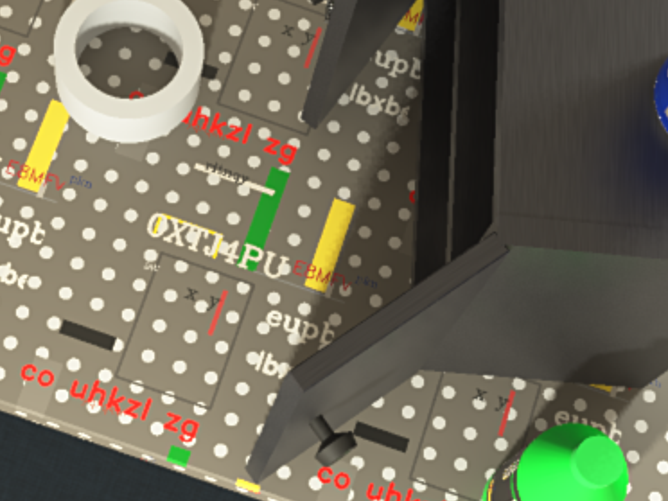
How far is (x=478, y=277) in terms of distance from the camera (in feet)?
3.165

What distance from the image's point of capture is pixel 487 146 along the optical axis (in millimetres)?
1124

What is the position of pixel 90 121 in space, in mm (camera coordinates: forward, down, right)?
(1242, -92, -172)

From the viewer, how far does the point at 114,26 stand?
1285mm

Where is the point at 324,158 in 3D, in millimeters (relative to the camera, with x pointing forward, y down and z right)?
(1280, -67, -7)

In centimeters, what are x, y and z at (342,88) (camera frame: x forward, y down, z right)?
(126.8, -11.7, 0.6)

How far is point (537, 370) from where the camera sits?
1225 mm

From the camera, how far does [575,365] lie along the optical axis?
3.951 ft

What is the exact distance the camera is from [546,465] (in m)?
1.084

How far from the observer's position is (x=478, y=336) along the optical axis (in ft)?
3.755

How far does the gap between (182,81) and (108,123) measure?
0.059 metres

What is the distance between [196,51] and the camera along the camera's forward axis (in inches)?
48.83

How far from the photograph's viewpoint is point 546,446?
43.05 inches
